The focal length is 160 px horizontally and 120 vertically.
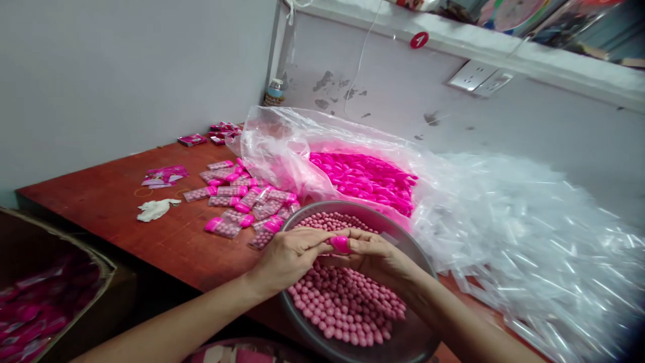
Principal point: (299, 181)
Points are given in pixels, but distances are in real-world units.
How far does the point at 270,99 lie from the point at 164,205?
72.1 centimetres

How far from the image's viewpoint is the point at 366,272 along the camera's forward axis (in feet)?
0.74

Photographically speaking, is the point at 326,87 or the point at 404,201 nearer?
the point at 404,201

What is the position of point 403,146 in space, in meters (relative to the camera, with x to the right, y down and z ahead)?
(0.334, -0.147, 0.503)

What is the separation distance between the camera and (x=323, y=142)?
23.37 inches

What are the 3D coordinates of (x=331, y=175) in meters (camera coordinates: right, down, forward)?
(0.092, -0.020, 0.456)

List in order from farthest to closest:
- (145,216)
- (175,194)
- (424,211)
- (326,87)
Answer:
(326,87)
(424,211)
(175,194)
(145,216)

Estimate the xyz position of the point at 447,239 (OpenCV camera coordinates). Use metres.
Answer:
(0.363, 0.192, 0.384)

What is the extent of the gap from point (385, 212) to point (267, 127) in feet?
1.63

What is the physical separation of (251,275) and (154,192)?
365 mm

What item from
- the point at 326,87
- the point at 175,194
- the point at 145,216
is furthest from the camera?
the point at 326,87

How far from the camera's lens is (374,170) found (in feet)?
1.69

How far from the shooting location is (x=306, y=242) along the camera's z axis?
198 millimetres

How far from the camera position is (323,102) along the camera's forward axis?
773 millimetres

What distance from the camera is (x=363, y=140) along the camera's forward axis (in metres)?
0.49

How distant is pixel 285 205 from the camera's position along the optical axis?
410 mm

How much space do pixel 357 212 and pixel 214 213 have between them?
13.79 inches

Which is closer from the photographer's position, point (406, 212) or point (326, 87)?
point (406, 212)

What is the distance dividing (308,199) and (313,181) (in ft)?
0.22

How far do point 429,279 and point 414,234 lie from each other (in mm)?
221

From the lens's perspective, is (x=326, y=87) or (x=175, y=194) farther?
(x=326, y=87)

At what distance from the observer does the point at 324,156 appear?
0.53 meters

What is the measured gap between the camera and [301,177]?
41.6cm
